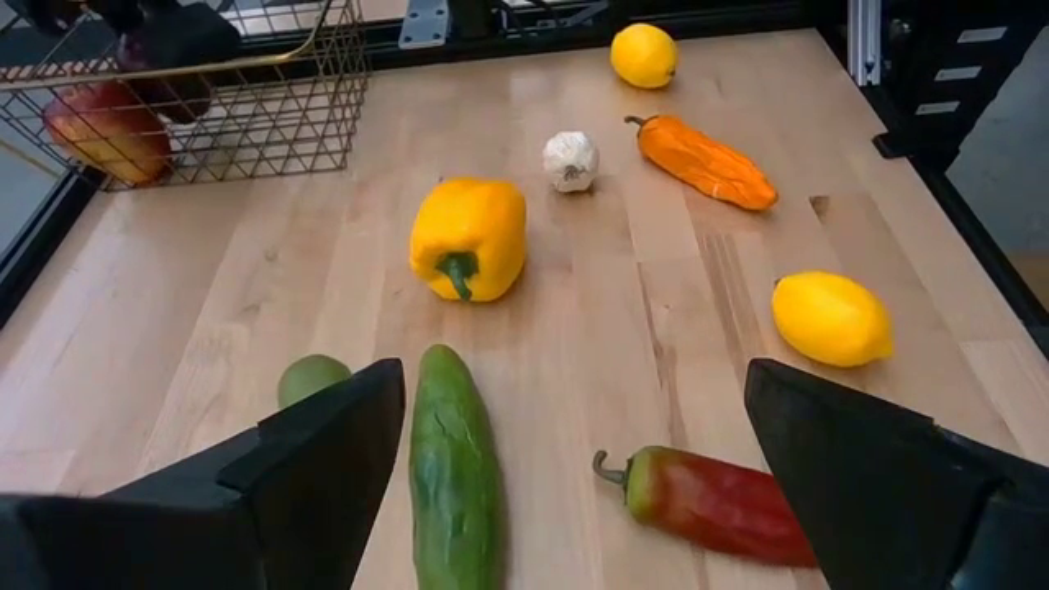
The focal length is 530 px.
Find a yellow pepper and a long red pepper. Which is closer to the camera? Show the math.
Yellow pepper: pixel (467, 248), depth ≈ 33.2 cm
Long red pepper: pixel (712, 500), depth ≈ 25.4 cm
Comparison: 25.4 < 33.2
Answer: long red pepper
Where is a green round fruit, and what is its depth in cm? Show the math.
Position in the image: (315, 371)
Edge pixels: (280, 389), (337, 362)
Span in the image = √((337 − 280)² + (389 − 362)²) = 63 px
Actual span ≈ 3.5 cm
Distance from the camera = focal length × actual span ÷ span in the image = 530 × 3.5 ÷ 63 = 29.4 cm
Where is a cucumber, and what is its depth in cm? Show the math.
Position in the image: (453, 461)
Edge pixels: (410, 467), (499, 467)
Span in the image = 499 − 410 = 89 px
Actual span ≈ 4.6 cm
Distance from the camera = focal length × actual span ÷ span in the image = 530 × 4.6 ÷ 89 = 27.4 cm
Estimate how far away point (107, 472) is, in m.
0.326
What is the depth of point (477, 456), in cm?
27.7
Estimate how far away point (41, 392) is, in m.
0.367
